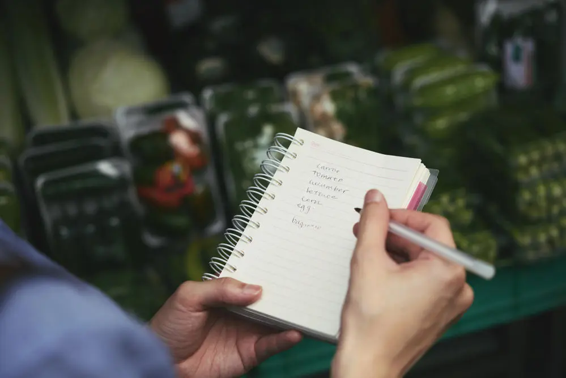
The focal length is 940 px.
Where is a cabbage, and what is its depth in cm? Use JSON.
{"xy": [113, 78], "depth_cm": 147.0}
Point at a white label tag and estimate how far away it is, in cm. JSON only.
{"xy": [519, 63], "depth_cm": 149.8}
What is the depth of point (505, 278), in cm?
137.9
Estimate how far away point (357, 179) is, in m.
0.95
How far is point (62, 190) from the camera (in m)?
1.32
